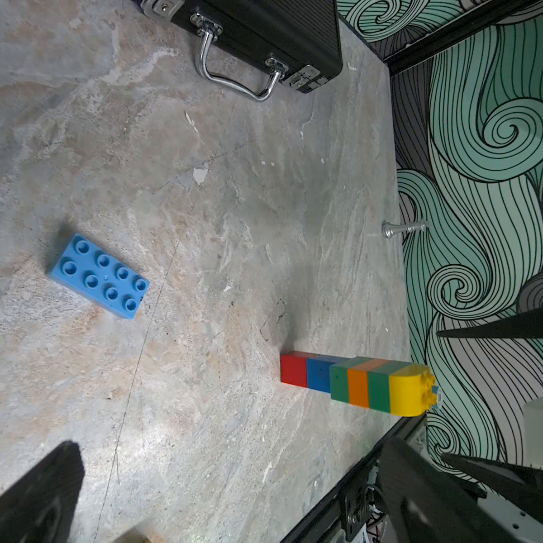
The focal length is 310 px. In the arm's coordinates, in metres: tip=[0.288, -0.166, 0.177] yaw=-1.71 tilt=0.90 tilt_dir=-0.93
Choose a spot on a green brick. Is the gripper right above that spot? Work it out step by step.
Green brick: pixel (340, 368)
Going straight down, the gripper lands at: (76, 373)
Gap right in the picture ≈ 0.220 m
Gap up in the picture ≈ -0.011 m
Picture right, in the arm's axes = (cos(yaw), sin(yaw)) = (cos(-1.71), sin(-1.71)) = (-0.139, -0.990)
Picture up, in the arm's axes = (-sin(yaw), cos(yaw)) = (0.990, -0.139)
Move = gap right * picture right + gap up * picture up = 0.220 * (-0.139, -0.990) + (-0.011) * (0.990, -0.139) = (-0.041, -0.216) m
Target = tip + move = (0.288, -0.166) + (-0.041, -0.216) = (0.247, -0.382) m
Distance to move = sqrt((-0.041)^2 + (-0.216)^2) = 0.220 m
Lined up (within 0.02 m)? 0.220 >= 0.02, so no
